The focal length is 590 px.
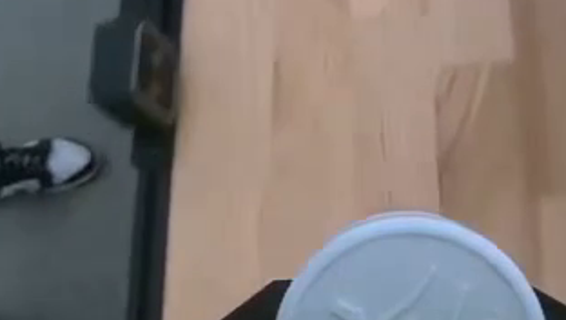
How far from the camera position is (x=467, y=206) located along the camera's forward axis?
301 millimetres

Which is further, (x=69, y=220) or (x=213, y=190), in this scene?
(x=69, y=220)

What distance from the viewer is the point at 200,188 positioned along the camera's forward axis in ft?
1.104

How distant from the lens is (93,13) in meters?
1.461

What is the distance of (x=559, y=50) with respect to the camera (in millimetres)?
316

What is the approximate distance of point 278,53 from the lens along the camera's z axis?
35.2cm

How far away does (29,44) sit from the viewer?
4.816 feet

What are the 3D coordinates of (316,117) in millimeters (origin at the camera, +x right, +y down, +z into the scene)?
(20, -23, 335)

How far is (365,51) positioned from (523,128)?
9.8 centimetres

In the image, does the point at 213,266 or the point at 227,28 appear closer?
the point at 213,266

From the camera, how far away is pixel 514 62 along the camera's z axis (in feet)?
1.049

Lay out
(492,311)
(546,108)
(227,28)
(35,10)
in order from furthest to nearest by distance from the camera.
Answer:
(35,10) → (227,28) → (546,108) → (492,311)

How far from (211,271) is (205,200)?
1.56 inches

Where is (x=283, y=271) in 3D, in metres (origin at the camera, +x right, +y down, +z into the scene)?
(0.001, 0.059, 0.311)

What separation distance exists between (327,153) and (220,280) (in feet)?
0.294

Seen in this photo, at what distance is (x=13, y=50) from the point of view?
147.3cm

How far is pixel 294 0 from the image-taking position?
14.19 inches

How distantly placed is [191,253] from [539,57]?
21.9 cm

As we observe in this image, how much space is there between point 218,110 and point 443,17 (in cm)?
13.9

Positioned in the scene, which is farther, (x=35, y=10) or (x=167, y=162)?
(x=35, y=10)

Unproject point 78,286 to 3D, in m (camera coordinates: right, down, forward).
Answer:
(-0.400, 0.251, 1.201)

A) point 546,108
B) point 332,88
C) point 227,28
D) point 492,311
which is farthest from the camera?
point 227,28

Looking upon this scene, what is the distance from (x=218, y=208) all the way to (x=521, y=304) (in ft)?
0.861
